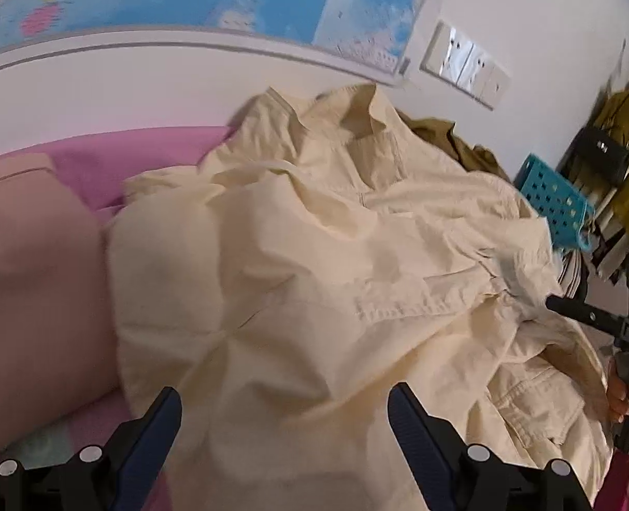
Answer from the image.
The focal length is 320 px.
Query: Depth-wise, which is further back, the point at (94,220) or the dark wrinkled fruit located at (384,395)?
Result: I can't see the dark wrinkled fruit here.
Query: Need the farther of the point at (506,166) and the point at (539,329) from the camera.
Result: In this photo, of the point at (506,166) and the point at (539,329), the more distant one is the point at (506,166).
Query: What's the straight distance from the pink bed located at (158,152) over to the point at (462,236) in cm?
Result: The distance from the pink bed located at (158,152) to the point at (462,236) is 33.4 centimeters.
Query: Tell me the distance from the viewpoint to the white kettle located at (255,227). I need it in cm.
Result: I can't see the white kettle here.
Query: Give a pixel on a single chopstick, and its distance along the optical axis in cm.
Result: I don't see a single chopstick.
